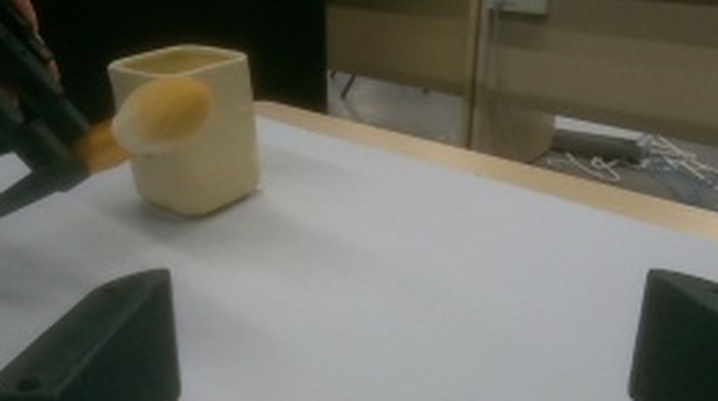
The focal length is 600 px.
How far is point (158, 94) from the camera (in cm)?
30.4
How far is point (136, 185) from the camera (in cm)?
47.5
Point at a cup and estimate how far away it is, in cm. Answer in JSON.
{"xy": [196, 174], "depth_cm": 43.2}
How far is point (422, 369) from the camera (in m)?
0.300
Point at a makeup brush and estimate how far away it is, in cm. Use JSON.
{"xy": [160, 116], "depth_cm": 30.5}
